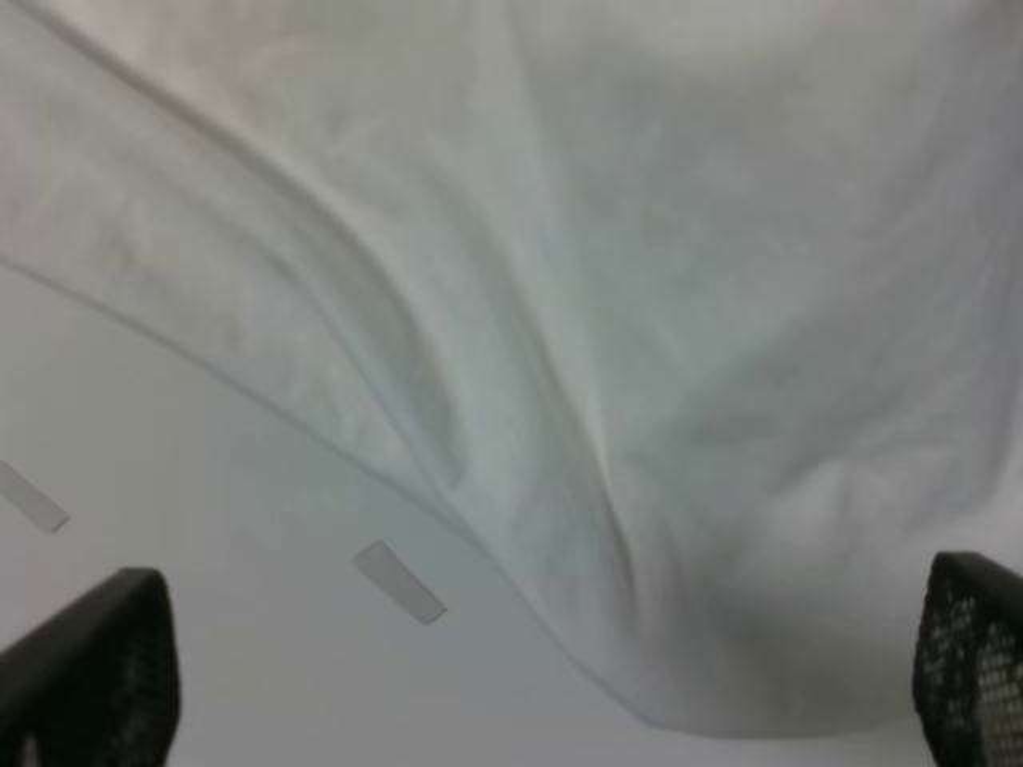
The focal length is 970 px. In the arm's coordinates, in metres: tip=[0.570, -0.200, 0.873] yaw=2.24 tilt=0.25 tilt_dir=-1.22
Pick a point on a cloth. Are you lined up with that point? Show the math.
Cloth: pixel (608, 318)
Where the gripper would land: (630, 347)
Offset right in the image ≈ -0.006 m
Offset up in the image ≈ 0.007 m
Image right, in the arm's axes = (cos(yaw), sin(yaw)) = (cos(2.24), sin(2.24)) = (-0.620, 0.784)
Image up, in the arm's axes = (-sin(yaw), cos(yaw)) = (-0.784, -0.620)
Move = offset right × image right + offset up × image up = -0.006 × (-0.620, 0.784) + 0.007 × (-0.784, -0.620) = (-0.002, -0.009) m
New position = tip + move = (0.570, -0.200) + (-0.002, -0.009) = (0.568, -0.209) m
Length of the move = √((-0.002)² + (-0.009)²) = 0.009 m
Lined up (within 0.02 m)? 0.009 < 0.02, so yes
